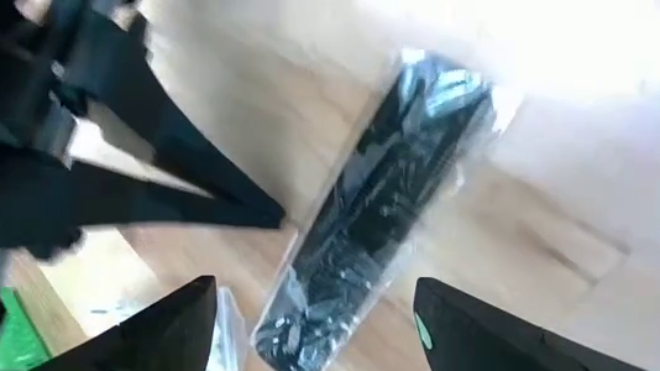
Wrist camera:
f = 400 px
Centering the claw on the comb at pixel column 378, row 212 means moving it 2.3cm to the right and 1.3cm up.
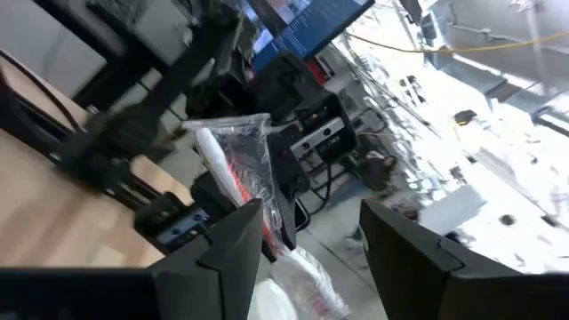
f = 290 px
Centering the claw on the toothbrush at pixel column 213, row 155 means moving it 4.6cm to the left and 0.8cm up.
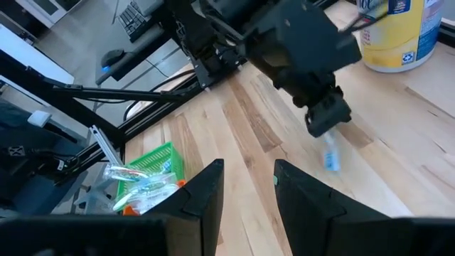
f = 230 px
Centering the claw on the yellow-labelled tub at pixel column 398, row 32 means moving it 24.3cm to the right and 7.1cm up.
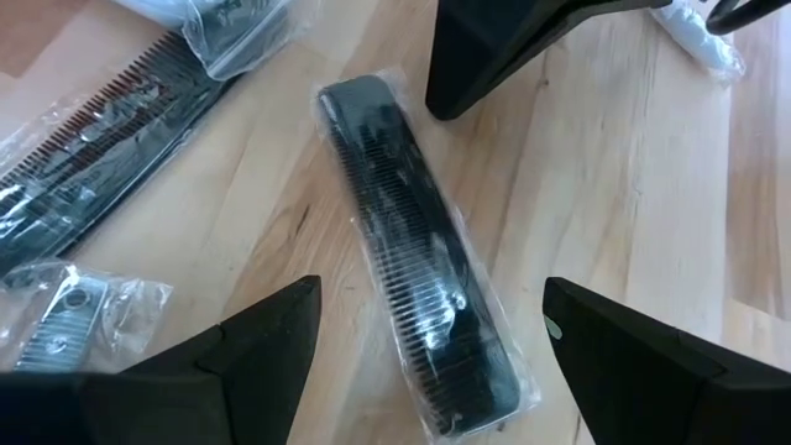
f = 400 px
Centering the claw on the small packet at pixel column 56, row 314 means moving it 10.3cm to the left and 0.5cm down.
